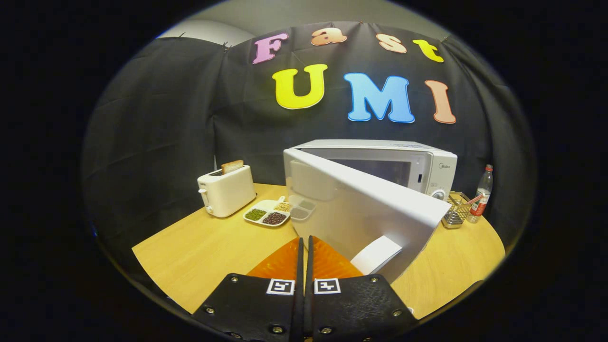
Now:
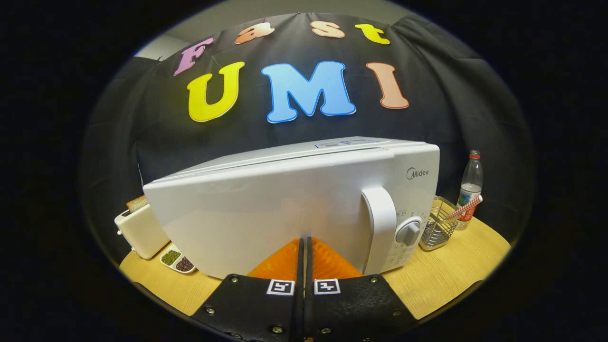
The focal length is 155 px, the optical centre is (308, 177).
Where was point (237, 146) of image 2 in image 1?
[321, 134]
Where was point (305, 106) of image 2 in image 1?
[377, 111]
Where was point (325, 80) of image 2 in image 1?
[393, 92]
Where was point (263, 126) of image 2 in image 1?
[344, 122]
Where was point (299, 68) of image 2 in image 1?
[374, 79]
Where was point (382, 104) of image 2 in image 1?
[435, 118]
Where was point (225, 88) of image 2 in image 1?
[312, 85]
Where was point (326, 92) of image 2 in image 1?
[393, 103]
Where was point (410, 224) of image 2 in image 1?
[437, 193]
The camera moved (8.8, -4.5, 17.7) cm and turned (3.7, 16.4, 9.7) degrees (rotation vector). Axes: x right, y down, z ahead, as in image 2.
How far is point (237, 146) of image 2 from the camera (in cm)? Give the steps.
In image 1: (321, 134)
Lens distortion: too large to triangulate
Estimated depth ~ 54.6 cm
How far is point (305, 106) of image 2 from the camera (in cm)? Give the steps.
In image 1: (377, 111)
Lens distortion: too large to triangulate
Estimated depth ~ 52.3 cm
